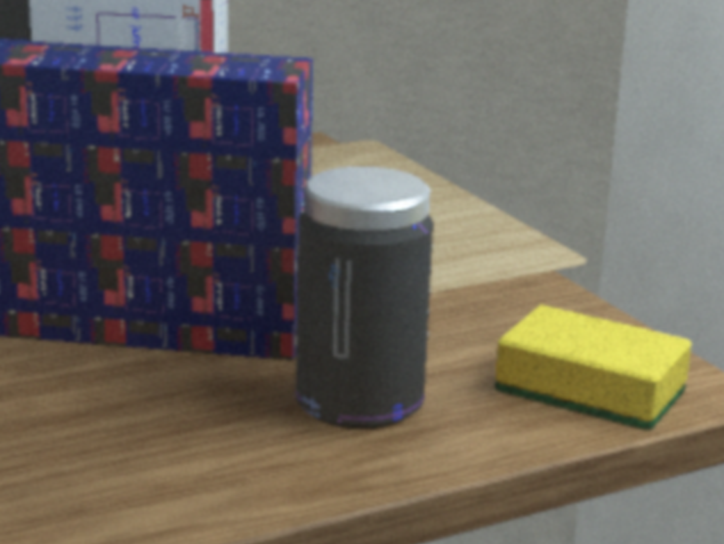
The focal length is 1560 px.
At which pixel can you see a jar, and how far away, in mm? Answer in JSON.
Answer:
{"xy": [364, 296], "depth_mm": 822}

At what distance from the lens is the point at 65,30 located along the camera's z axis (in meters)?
1.062

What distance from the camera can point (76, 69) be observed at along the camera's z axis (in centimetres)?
88.8

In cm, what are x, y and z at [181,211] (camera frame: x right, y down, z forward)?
(-10.5, -3.5, 91.1)

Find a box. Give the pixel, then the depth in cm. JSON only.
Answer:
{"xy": [126, 195], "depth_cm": 91.2}

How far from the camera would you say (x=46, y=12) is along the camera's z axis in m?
1.059

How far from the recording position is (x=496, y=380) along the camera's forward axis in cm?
90.9

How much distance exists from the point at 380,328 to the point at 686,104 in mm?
715

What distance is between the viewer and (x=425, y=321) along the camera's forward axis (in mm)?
855

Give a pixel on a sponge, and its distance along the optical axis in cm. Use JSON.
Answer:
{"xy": [592, 366], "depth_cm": 87.1}

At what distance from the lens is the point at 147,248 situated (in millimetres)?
922

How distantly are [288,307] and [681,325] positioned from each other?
0.684 meters

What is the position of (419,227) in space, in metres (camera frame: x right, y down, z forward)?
(0.030, -0.024, 0.828)

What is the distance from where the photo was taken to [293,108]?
880 millimetres

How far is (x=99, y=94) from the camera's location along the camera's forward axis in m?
0.891
